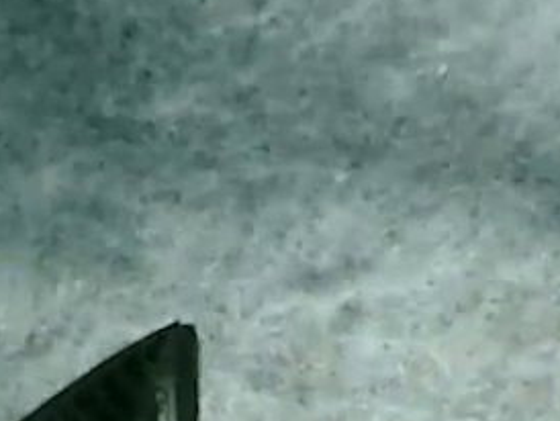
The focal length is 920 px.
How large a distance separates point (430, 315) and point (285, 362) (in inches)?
0.91

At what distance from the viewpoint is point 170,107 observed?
12.8 centimetres

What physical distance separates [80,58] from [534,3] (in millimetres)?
63

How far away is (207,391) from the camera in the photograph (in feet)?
0.464

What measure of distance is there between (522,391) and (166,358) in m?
0.059

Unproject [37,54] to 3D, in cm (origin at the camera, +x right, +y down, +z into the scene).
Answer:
(-3.3, -2.1, 12.5)

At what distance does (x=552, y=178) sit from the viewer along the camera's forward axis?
133 mm

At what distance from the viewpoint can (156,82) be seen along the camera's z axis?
0.127m

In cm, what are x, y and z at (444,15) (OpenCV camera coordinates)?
(2.3, -2.7, 12.6)

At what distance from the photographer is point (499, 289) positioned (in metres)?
0.138

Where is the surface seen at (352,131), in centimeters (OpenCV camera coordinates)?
(1.0, -1.1, 13.0)

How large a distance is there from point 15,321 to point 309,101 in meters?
0.055

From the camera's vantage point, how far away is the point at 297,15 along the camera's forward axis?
0.125 m

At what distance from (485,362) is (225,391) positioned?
4.0 cm

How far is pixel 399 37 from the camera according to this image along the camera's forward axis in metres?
0.127

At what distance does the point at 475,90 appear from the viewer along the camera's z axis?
0.129m

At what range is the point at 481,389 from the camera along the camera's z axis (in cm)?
14.3

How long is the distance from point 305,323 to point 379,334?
0.45 inches
